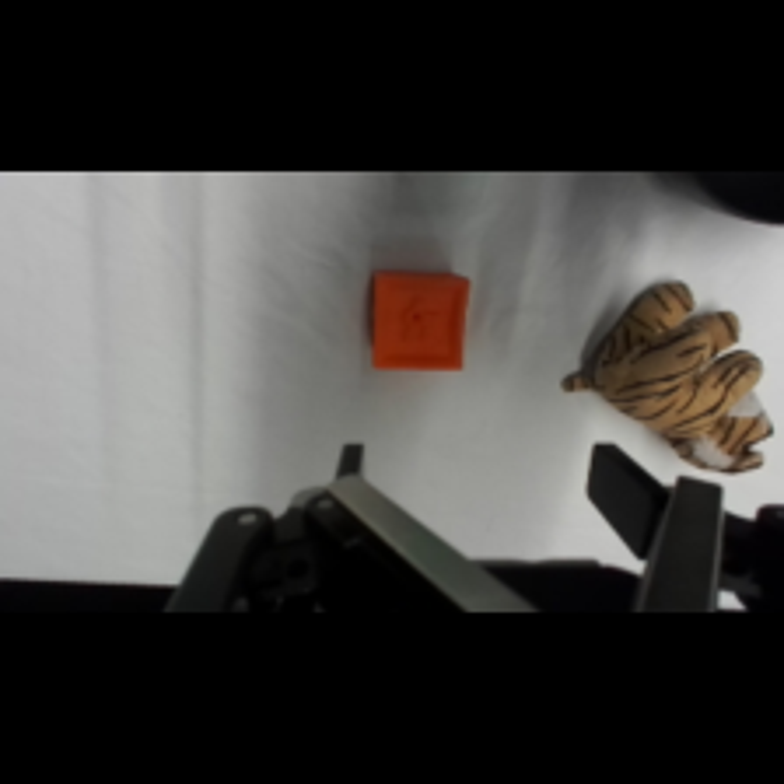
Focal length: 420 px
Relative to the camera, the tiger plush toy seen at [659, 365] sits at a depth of 255 millimetres.
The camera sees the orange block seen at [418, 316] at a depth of 249 millimetres.
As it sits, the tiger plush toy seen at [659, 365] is 74 millimetres tall.
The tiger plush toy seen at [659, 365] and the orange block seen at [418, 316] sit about 149 millimetres from each other.
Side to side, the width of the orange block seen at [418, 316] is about 52 millimetres.
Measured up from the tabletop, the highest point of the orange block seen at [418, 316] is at 54 millimetres.
